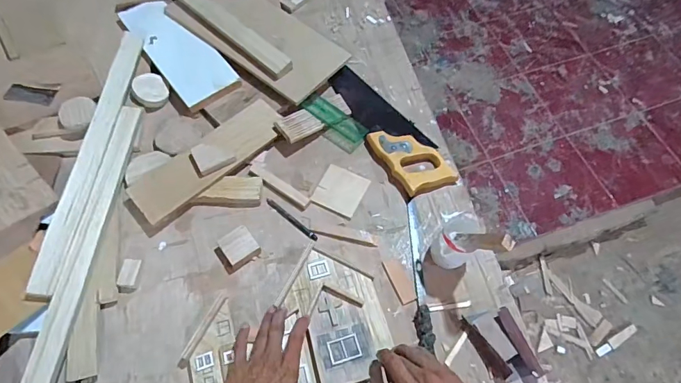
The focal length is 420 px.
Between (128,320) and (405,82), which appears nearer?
(128,320)

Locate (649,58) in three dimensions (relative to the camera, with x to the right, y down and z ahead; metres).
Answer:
(1.299, -0.559, 1.766)

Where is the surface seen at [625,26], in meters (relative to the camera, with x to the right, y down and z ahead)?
(1.253, -0.725, 1.844)

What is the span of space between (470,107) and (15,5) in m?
1.366

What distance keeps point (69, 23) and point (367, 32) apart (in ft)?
2.013

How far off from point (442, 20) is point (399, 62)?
3.658 feet

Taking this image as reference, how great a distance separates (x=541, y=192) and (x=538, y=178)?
5.7 cm

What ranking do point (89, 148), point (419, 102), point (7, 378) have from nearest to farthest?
1. point (7, 378)
2. point (89, 148)
3. point (419, 102)

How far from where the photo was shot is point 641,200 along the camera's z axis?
143.1 cm

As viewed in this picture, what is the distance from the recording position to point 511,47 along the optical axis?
1745 mm

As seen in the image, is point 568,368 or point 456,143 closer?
point 568,368

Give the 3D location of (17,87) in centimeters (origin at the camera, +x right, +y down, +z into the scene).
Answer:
(-59.8, -19.3, 77.7)

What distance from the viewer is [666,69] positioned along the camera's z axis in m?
1.749

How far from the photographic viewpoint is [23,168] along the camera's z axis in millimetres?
685

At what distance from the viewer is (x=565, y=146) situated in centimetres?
150.2

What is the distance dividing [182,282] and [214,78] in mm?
394

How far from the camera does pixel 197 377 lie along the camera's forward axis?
57.1 cm

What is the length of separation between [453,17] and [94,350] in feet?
5.890

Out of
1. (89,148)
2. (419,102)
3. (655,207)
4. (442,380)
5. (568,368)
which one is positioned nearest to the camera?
(442,380)

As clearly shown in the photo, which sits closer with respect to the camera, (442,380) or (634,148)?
(442,380)

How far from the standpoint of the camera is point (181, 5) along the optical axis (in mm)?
869

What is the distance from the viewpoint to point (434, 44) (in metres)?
1.767

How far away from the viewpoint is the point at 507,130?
5.049 ft
